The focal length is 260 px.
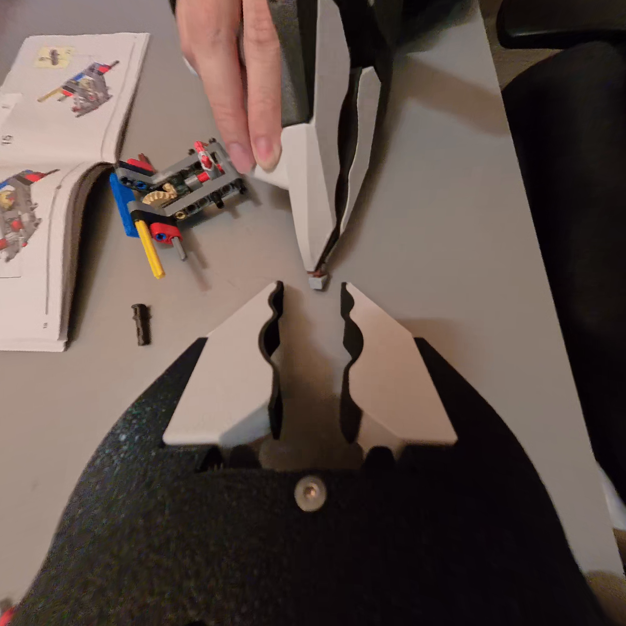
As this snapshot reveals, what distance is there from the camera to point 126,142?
0.192 m

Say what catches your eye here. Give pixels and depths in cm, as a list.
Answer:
- short black connector pin (141,324): 14.9 cm
- plain grey bench (423,237): 16.6 cm
- tan gear (156,198): 15.5 cm
- small light-grey square block (319,283): 14.7 cm
- open instruction booklet (51,135): 18.8 cm

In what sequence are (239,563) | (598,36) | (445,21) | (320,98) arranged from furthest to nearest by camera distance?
(598,36)
(445,21)
(320,98)
(239,563)

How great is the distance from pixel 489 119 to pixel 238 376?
244mm

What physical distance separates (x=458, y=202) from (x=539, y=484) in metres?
0.165

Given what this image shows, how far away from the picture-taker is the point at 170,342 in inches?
5.94

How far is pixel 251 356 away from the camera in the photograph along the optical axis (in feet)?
0.285

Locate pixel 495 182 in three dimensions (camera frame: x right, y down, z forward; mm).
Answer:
(122, -87, 175)

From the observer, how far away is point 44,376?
147mm

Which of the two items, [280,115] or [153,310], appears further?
[153,310]

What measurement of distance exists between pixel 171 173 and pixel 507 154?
0.226m

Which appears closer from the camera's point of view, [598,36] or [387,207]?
[387,207]

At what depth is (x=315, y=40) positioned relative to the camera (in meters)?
0.092

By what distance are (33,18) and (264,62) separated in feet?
1.004

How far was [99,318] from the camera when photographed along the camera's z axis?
6.13 inches

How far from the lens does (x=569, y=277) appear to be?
0.153 m

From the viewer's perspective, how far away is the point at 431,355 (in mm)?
88

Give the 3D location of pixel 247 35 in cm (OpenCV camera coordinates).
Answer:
(-2.6, -10.8, 10.2)
